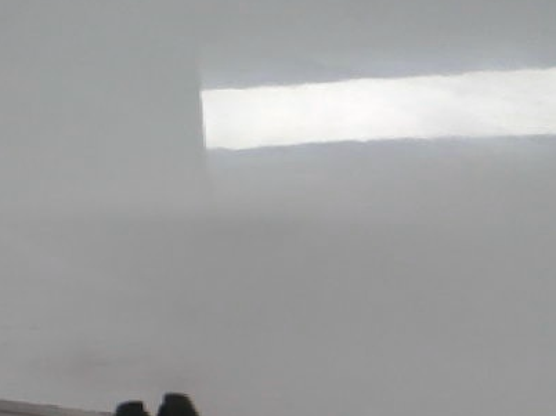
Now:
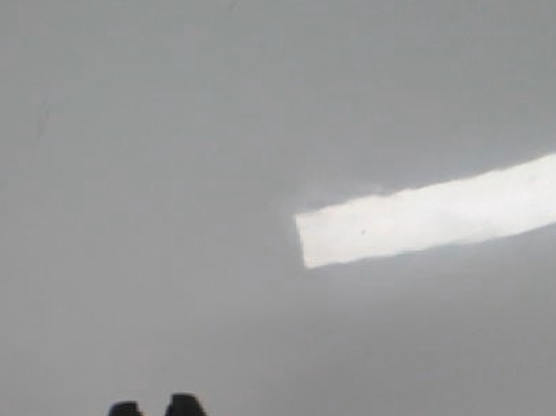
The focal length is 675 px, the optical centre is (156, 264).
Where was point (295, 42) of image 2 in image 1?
out of view
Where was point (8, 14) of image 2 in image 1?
out of view
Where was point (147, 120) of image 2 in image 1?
out of view
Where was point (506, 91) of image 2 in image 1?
out of view
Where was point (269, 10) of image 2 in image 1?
out of view
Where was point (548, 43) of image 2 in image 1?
out of view
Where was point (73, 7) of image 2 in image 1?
out of view
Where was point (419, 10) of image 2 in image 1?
out of view
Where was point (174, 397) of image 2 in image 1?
on the gripper
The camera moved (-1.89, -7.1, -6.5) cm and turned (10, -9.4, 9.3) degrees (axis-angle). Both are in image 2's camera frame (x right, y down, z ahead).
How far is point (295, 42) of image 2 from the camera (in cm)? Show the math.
Match in image 1: out of view, so can't triangulate
Depth by eye ≈ 29.7 cm
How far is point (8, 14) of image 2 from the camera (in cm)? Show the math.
Match in image 1: out of view, so can't triangulate
Depth by eye ≈ 37.6 cm
